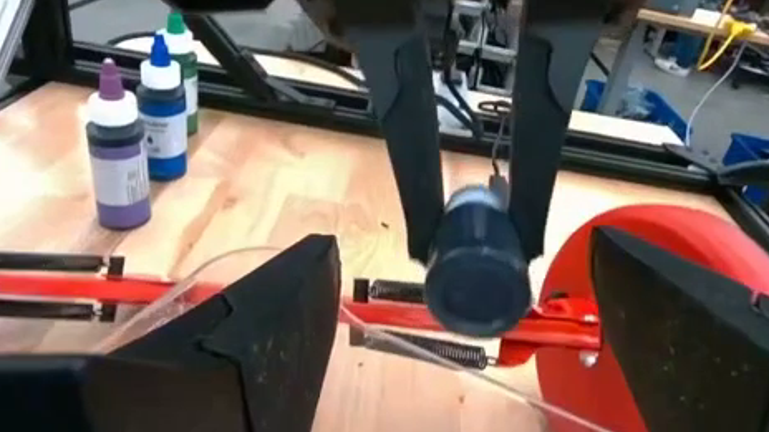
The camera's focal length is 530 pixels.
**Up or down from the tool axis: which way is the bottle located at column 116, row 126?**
Down

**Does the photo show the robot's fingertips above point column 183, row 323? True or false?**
True

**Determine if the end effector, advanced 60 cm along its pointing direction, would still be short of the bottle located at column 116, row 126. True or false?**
False

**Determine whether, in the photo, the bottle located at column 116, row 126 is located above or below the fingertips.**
Above

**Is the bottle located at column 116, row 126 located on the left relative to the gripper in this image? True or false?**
True

